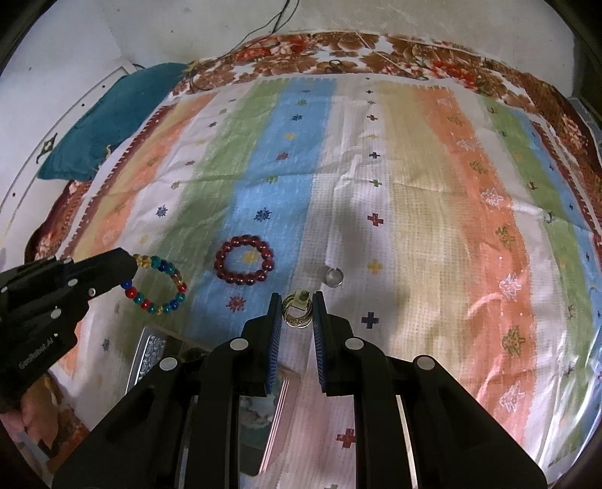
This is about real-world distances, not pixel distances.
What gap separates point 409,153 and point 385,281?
20.9 cm

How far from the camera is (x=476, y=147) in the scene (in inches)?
11.98

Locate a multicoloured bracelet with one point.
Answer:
[158, 286]

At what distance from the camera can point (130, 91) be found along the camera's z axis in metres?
0.524

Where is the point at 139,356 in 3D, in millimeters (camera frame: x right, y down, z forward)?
(-149, 102, 157)

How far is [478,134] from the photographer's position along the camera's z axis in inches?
12.64

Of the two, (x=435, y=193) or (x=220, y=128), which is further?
(x=220, y=128)

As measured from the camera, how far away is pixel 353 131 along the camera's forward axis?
1.130 feet

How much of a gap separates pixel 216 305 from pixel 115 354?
0.586 ft

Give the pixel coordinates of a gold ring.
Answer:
[297, 310]

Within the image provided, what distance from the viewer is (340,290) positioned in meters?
0.226

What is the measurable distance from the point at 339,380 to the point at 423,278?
190 millimetres

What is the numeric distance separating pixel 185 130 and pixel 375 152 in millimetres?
434

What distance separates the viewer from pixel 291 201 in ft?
0.963

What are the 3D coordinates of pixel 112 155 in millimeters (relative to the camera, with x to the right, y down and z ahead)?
(-572, -276, 490)

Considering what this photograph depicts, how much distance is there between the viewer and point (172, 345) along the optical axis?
0.204 metres

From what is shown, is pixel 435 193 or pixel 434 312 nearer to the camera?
pixel 434 312

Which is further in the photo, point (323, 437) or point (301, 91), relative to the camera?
point (301, 91)

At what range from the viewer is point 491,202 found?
24.3 cm
